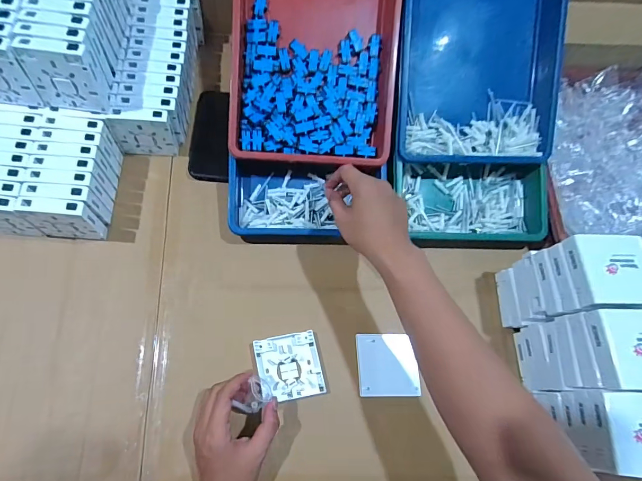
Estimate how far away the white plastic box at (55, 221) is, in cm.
50.0
